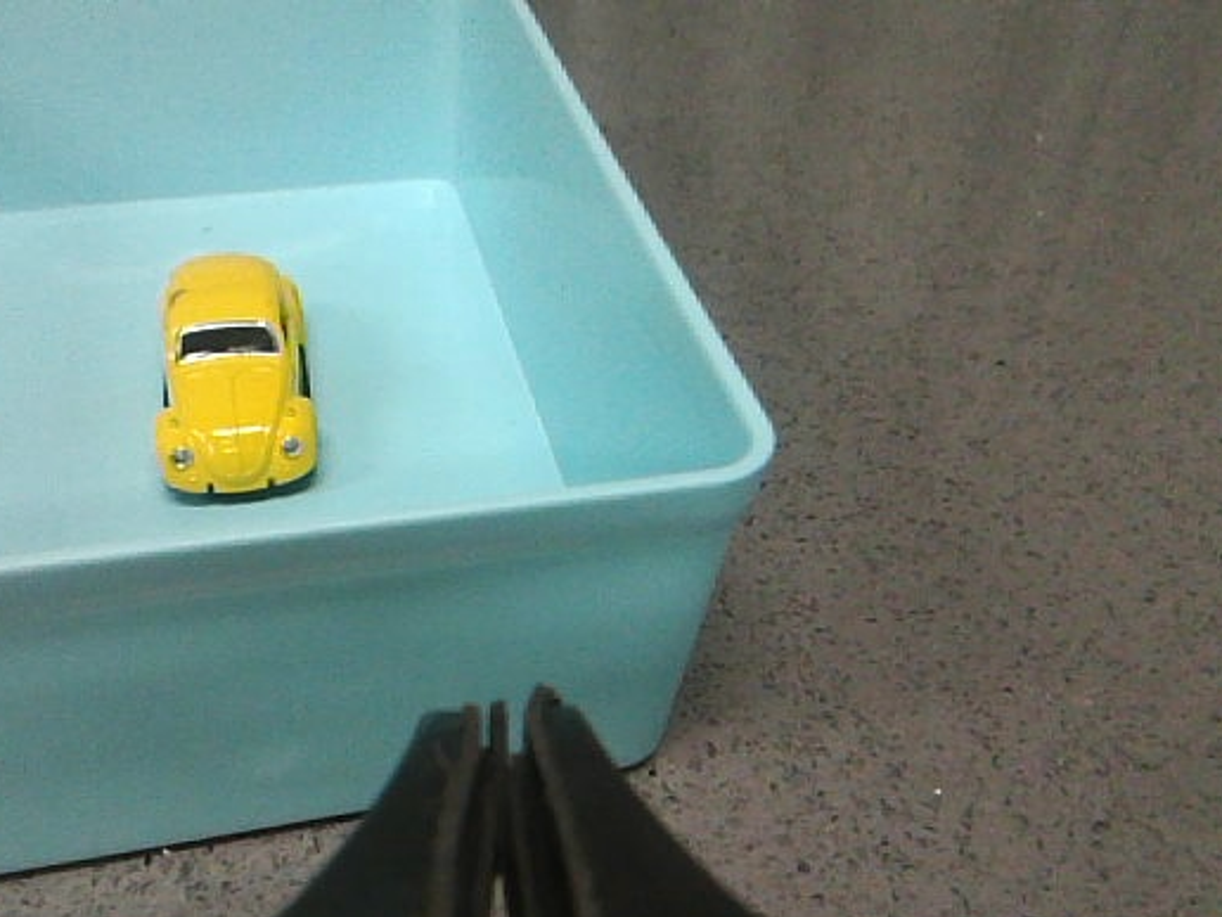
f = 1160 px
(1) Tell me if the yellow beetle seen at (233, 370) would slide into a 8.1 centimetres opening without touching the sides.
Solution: yes
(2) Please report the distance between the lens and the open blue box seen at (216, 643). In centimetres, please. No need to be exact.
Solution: 21 centimetres
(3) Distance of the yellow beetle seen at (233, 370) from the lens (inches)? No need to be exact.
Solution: 13 inches
